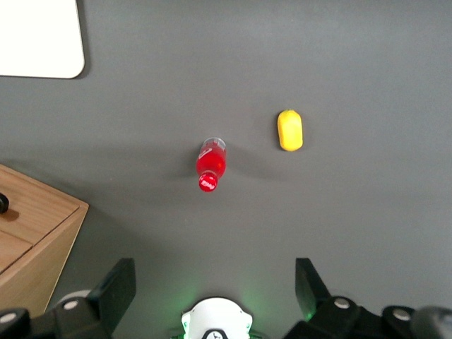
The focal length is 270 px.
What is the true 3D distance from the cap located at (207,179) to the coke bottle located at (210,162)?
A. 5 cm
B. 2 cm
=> A.
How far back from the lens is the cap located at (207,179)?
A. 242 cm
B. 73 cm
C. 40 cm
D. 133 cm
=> C.
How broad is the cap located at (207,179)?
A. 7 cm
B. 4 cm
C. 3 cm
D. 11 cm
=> C.
